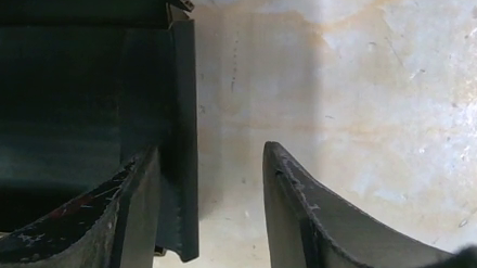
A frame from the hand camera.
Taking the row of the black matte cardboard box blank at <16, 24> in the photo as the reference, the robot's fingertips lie below it.
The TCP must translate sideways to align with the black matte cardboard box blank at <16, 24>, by 8 centimeters left.
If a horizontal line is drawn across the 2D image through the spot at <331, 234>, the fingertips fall above it.
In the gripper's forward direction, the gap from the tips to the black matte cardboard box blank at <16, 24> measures 5 centimeters.
